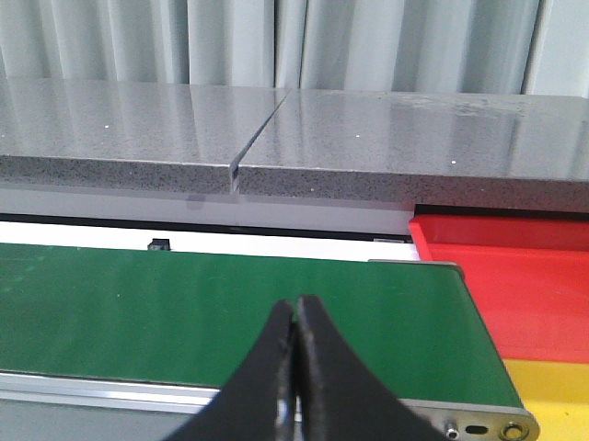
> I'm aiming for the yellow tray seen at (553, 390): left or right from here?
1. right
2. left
1. right
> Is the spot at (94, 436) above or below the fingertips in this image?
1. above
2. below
2. below
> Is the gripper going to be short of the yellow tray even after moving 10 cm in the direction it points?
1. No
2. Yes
2. Yes
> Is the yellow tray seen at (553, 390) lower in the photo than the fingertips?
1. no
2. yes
2. yes
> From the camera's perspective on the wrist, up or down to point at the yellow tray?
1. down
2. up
1. down
